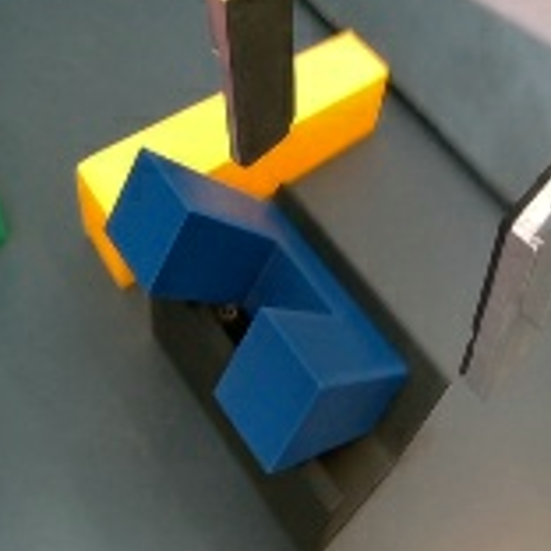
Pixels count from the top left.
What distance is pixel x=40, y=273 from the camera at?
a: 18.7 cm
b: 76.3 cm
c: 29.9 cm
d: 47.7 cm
c

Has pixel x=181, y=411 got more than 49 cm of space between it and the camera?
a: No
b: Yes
a

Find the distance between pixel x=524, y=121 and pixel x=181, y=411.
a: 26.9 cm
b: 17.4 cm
a

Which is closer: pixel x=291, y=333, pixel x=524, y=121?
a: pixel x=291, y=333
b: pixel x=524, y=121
a

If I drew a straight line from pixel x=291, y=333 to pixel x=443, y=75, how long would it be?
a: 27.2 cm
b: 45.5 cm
a

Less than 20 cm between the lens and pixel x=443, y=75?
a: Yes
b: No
b

